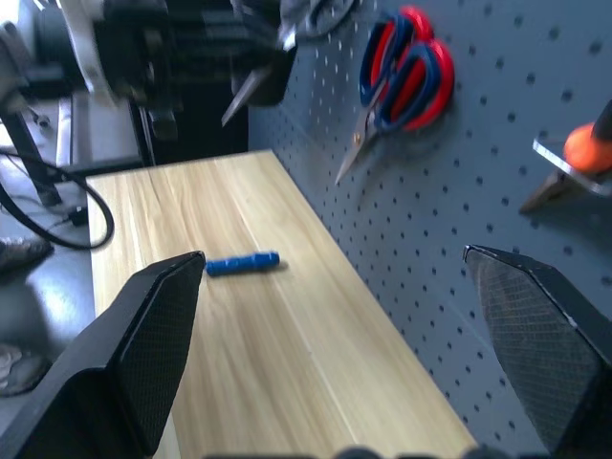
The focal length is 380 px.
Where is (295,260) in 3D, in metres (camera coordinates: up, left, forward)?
(-0.037, 0.007, 0.465)

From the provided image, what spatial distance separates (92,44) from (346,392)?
0.329 m

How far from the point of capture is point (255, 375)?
13.95 inches

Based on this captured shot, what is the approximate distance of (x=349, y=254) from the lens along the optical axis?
466 millimetres

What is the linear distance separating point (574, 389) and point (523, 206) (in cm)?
19.5

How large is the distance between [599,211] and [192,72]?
25.3 centimetres

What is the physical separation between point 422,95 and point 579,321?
0.225 metres

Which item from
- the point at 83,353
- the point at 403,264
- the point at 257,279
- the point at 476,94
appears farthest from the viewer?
the point at 257,279

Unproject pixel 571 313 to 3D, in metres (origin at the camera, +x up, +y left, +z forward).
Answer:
(-0.015, -0.048, 0.067)

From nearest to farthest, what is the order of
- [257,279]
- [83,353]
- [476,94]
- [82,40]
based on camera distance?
[83,353] < [82,40] < [476,94] < [257,279]

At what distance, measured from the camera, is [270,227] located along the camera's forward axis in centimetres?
50.8

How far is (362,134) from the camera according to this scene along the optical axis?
12.89 inches

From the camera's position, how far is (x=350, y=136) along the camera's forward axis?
398 millimetres

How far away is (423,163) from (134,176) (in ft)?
1.434

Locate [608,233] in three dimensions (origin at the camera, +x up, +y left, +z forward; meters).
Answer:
(-0.002, -0.160, 0.194)

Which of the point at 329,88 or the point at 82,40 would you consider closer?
the point at 82,40

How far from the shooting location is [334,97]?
1.342 ft

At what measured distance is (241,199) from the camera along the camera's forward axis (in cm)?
54.8

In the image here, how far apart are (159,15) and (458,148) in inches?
8.25

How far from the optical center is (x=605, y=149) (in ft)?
0.528

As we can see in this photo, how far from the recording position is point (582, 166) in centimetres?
17.2

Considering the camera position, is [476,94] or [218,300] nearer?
[476,94]

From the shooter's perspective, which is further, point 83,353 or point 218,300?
point 218,300
